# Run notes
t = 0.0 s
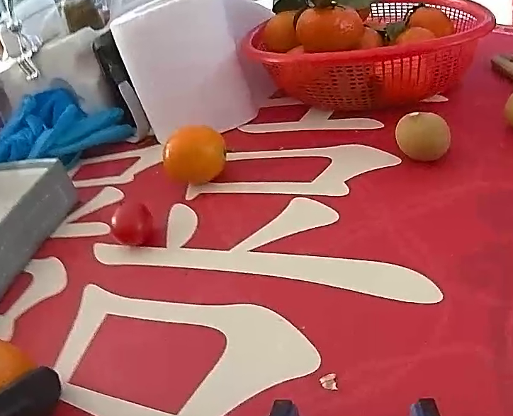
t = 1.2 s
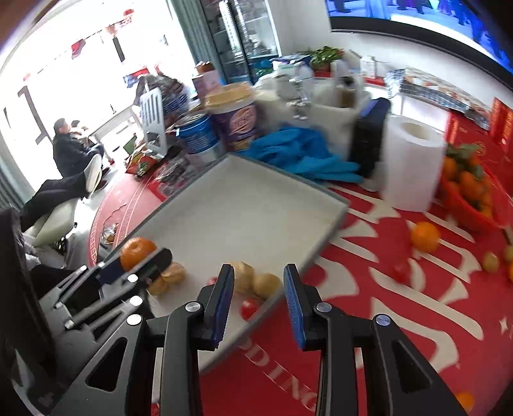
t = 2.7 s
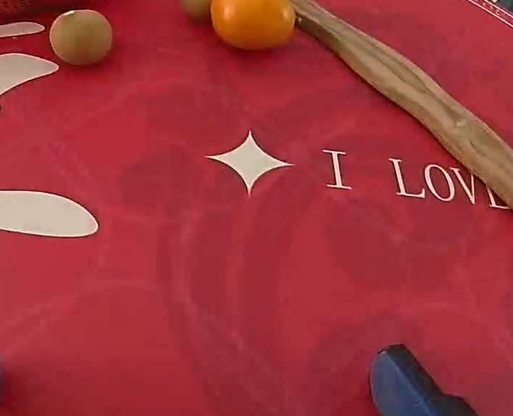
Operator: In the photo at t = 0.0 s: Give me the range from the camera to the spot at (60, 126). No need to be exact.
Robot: 33 cm
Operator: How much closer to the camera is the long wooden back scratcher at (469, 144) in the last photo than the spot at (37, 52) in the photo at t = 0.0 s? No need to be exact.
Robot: 17 cm
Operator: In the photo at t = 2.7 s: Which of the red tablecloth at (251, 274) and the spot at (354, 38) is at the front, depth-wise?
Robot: The red tablecloth at (251, 274)
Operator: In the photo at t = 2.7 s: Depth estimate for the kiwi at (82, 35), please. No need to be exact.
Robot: 17 cm
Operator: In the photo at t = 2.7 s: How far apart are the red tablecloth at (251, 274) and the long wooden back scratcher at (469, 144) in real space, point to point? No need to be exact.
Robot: 11 cm
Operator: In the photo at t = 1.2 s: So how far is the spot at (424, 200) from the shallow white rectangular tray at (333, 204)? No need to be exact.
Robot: 13 cm
